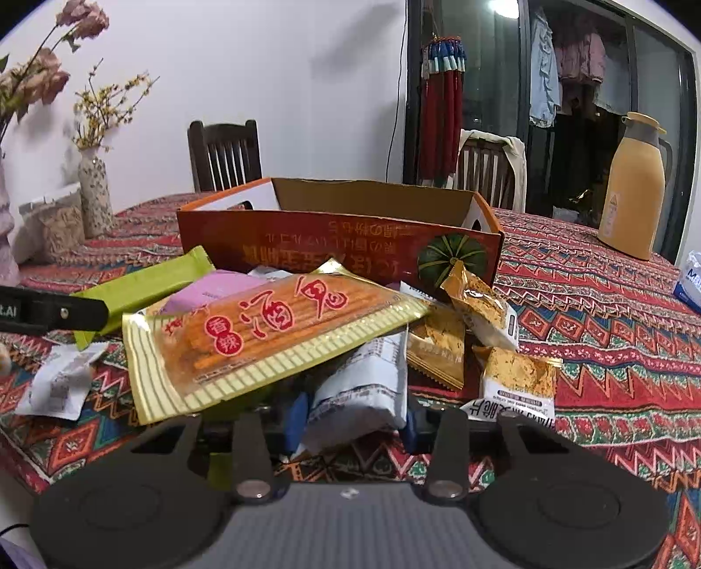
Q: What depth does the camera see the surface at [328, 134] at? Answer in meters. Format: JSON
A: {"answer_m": 1.855}
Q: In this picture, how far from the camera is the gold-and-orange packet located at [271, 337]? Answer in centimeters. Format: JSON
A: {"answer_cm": 15.0}
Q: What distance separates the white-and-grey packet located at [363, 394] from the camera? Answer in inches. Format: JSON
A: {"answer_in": 4.4}
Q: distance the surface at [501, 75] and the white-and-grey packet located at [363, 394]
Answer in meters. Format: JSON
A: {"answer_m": 2.239}
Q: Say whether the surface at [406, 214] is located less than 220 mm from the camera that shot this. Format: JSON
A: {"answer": false}
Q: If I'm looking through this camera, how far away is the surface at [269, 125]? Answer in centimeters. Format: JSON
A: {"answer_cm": 138.9}
